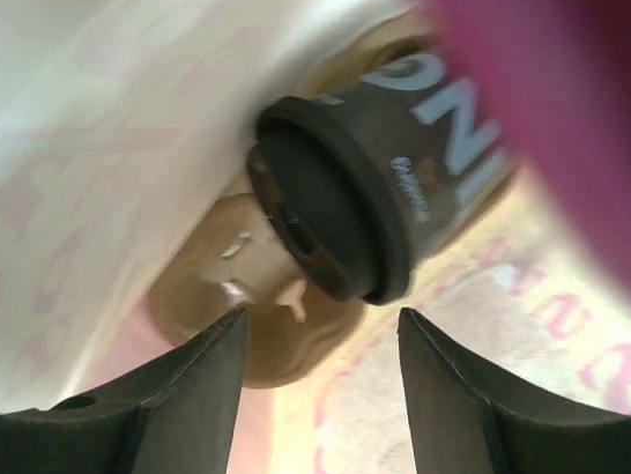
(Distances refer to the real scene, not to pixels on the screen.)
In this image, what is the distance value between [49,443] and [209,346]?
0.057 meters

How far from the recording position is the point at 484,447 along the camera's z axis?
6.6cm

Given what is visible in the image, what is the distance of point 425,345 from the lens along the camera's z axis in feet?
0.345

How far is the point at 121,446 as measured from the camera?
0.059m

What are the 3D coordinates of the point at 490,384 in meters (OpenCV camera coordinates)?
(0.032, 0.027, 0.080)

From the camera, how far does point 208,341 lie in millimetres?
107

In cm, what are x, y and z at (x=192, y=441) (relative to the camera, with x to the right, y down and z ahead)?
(-2.4, 4.0, 8.8)

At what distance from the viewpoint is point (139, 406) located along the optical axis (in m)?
0.066

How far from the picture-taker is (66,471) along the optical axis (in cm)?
5.2

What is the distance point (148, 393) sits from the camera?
76 mm

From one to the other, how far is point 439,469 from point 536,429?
0.165 ft

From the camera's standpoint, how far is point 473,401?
0.233 ft

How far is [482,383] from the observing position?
8.1 cm

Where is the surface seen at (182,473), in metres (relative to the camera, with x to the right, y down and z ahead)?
(-0.025, 0.044, 0.082)

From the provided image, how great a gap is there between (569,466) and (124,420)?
55mm
